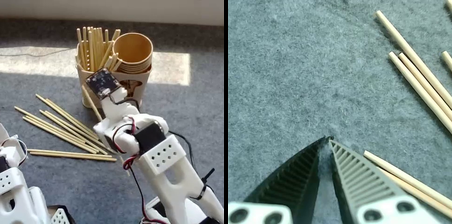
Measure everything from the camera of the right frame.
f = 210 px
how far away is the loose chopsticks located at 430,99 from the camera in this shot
roughly 0.16m
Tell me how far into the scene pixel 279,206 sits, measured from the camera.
roughly 0.07m
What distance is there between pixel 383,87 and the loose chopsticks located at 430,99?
roughly 0.04m
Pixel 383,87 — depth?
roughly 0.17m
